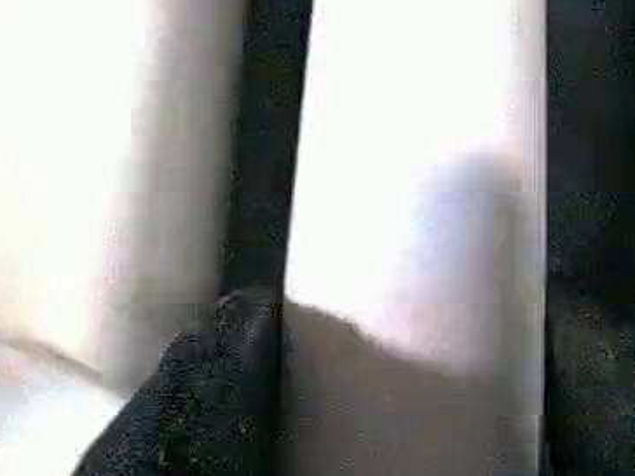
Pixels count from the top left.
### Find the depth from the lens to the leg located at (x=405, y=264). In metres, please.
Close to 0.089m.

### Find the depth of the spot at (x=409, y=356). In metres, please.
Close to 0.085m.

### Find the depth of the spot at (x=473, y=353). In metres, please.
Close to 0.085m.

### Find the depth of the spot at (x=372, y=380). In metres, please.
Close to 0.086m.

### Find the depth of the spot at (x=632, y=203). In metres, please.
Close to 0.184m.

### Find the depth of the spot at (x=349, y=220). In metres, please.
Close to 0.093m.

